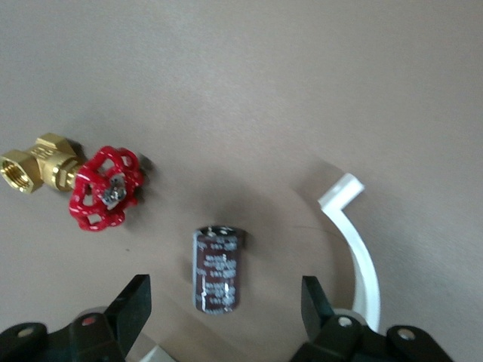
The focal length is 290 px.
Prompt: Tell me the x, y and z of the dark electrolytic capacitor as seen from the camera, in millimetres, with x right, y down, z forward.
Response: (-15, 49, 168)

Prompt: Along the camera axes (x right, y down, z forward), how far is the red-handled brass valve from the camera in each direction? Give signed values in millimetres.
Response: (-74, 2, 153)

